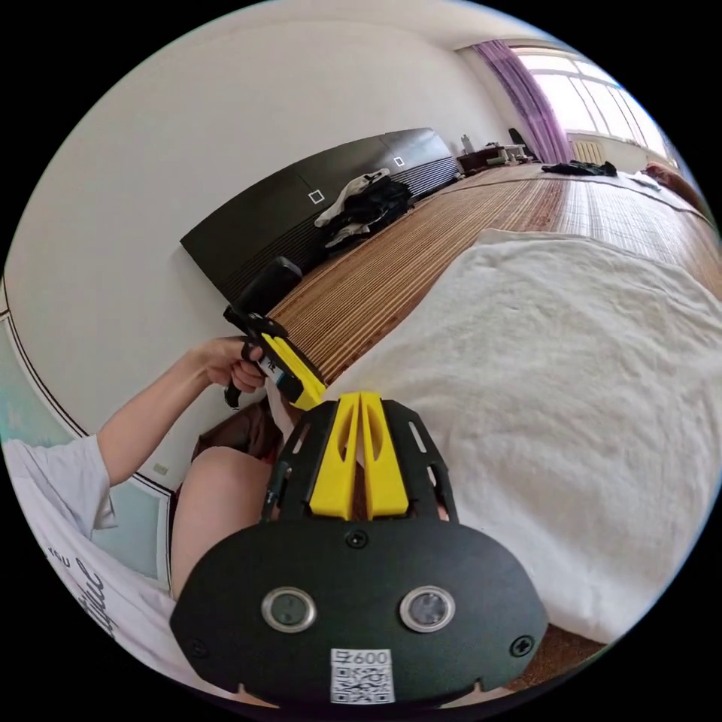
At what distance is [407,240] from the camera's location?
1.883 feet

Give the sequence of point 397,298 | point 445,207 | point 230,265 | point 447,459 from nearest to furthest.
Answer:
point 447,459 < point 397,298 < point 445,207 < point 230,265

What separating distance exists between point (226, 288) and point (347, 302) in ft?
3.16

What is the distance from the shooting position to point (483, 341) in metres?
0.20

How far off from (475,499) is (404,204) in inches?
47.94

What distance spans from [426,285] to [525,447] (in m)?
0.30

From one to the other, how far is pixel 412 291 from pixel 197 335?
1.38 m

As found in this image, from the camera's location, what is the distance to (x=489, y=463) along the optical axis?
134mm

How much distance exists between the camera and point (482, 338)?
19.8 cm

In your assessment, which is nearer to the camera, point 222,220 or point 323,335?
point 323,335

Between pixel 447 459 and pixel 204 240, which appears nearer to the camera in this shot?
pixel 447 459

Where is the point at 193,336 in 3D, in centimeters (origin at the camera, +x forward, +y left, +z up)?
(110.5, 107.5, 23.6)

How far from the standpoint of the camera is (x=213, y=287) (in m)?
1.07

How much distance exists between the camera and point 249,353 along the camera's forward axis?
225 millimetres

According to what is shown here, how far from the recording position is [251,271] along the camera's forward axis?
1035 millimetres

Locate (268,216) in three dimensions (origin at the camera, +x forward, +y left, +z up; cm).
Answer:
(97.7, 53.8, 92.4)

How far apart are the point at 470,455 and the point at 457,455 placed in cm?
1.0

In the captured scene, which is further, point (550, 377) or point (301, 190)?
point (301, 190)

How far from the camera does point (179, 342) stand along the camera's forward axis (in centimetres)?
106.4

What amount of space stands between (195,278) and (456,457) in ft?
5.00

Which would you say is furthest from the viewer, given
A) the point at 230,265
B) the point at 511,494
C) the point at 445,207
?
the point at 230,265

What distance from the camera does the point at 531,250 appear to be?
247mm

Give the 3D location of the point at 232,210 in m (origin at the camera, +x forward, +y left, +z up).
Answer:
(0.883, 0.745, 0.948)
